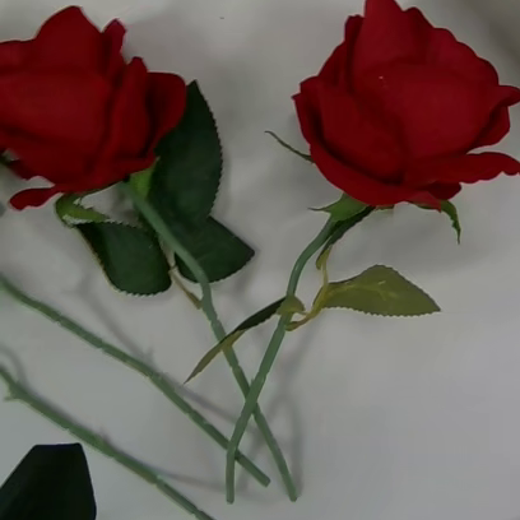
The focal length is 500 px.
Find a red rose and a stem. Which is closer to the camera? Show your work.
Red rose: pixel (395, 105), depth: about 17.0 cm
Stem: pixel (26, 397), depth: about 30.5 cm
Comparison: 17.0 < 30.5
Answer: red rose
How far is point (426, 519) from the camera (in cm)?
33.4
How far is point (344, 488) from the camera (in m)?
0.326
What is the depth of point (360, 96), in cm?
17.6
